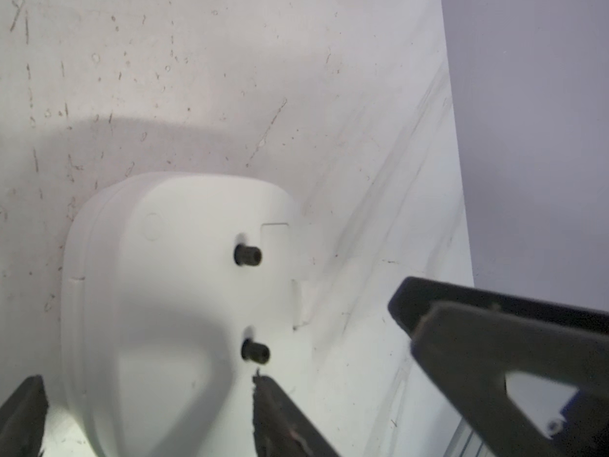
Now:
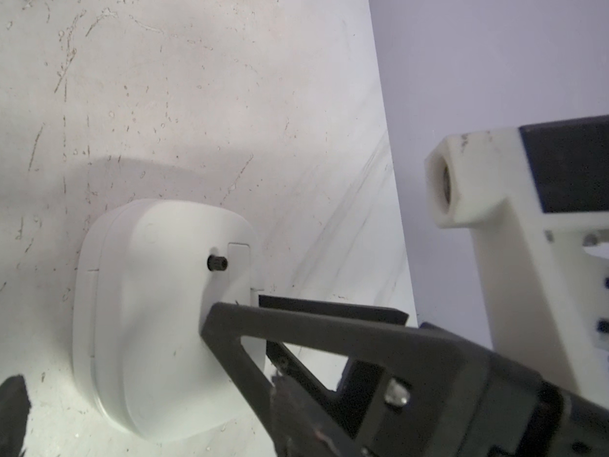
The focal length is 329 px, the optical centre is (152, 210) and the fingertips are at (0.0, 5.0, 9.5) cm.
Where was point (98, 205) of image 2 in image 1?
[85, 183]
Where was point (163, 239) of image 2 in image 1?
[171, 232]
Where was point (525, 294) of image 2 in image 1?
out of view
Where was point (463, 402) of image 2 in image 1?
out of view
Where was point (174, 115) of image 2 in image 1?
[183, 53]
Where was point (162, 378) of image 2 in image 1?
[177, 417]
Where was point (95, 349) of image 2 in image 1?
[86, 383]
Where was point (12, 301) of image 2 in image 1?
out of view
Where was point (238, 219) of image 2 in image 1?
[272, 190]
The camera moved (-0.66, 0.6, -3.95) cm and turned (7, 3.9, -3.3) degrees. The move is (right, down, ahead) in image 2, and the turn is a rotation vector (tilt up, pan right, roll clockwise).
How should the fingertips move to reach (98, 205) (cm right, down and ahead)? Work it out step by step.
Same point in image 1: (85, 183)
Lens distortion: small
Without the rotation = (85, 183) rotated by (-7, -3.9, 3.3) degrees = (62, 219)
Shift in x = 62 - 98 = -36 px
Pixels from centre = 62 - 152 = -90 px
Depth = (focal length · move right - pixels from centre · move ahead) / shift = (329 · (-0.66) - (-90) · (-3.95)) / (-36) = (-217.14 - 355.5) / (-36) = -572.64 / (-36) = 15.9 cm
Right of the camera = (x - centre x) · depth / focal length = (98 - 152) · 15.9 / 329 = -2.6 cm
Down from the camera = (y - centre y) · depth / focal length = (205 - 210) · 15.9 / 329 = -0.2 cm
From the fingertips = (right, down, depth) - fingertips = (-2.6, -0.2, 15.9) - (0.0, 5.0, 9.5) = (-2.6, -5.2, 6.4) cm
If I closed now, would that point be between the fingertips? no
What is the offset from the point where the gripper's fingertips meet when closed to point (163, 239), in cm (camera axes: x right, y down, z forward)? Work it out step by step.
Same point in image 1: (171, 232)
Lens distortion: small
Without the rotation = (171, 232) rotated by (-7, -3.9, 3.3) degrees = (146, 273)
Shift in y = 273 - 239 = 34 px
Pixels from centre = 273 - 210 = 63 px
Depth = (focal length · move down - pixels from centre · move ahead) / shift = (329 · 0.6 - 63 · (-3.95)) / 34 = (197.4 - (-248.85)) / 34 = 446.25 / 34 = 13.1 cm
Right of the camera = (x - centre x) · depth / focal length = (163 - 152) · 13.1 / 329 = 0.4 cm
Down from the camera = (y - centre y) · depth / focal length = (239 - 210) · 13.1 / 329 = 1.2 cm
From the fingertips = (right, down, depth) - fingertips = (0.4, 1.2, 13.1) - (0.0, 5.0, 9.5) = (0.4, -3.8, 3.6) cm
If I closed now, would that point be between the fingertips? no
